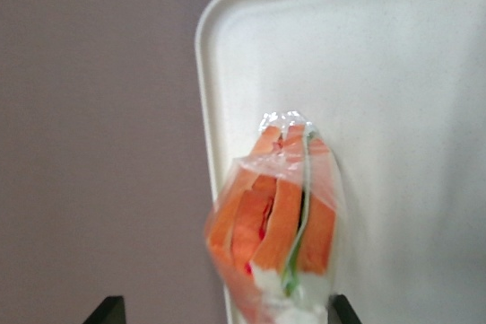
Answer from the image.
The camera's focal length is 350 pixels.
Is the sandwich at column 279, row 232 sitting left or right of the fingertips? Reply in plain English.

Horizontally, the sandwich at column 279, row 232 is offset from the gripper to the right.

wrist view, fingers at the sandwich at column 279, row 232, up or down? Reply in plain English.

In the camera picture, the jaws need to travel toward the sandwich at column 279, row 232 by going up.

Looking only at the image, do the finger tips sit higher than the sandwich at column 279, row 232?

No.

